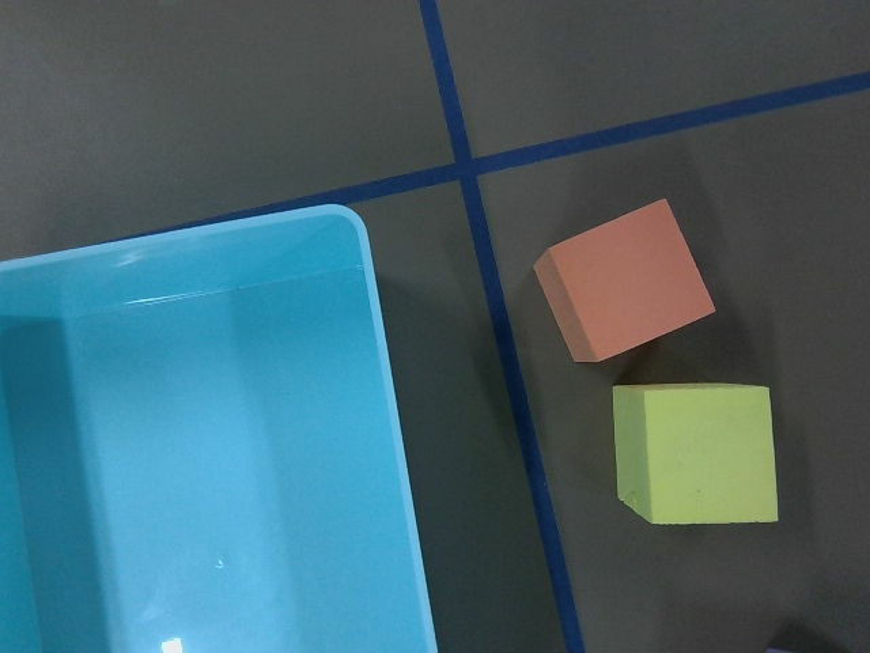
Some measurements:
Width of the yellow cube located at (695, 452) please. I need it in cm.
Around 7.8 centimeters
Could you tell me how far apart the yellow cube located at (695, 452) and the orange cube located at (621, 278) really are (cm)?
Around 9.0 centimeters
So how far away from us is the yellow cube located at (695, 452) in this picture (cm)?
Around 30.0 centimeters
